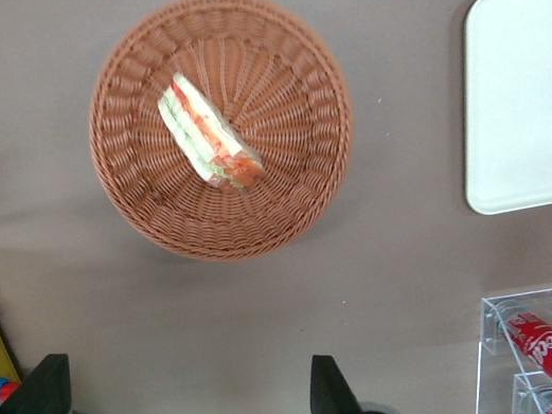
- In image space from the wrist cam, does the gripper go up or down toward the basket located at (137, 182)?
- up
- Is the basket beyond where the jaws end up after a 0.48 meters advance along their pointing direction? True or false?
- false
- For the basket, what's the left/right correction for the gripper in m?
- left: 0.09 meters
- What forward advance puts the fingertips level with the sandwich in m?
- approx. 0.27 meters
- how far is the sandwich off the gripper line vertically in the hand cam
Answer in m.
- up: 0.10 meters
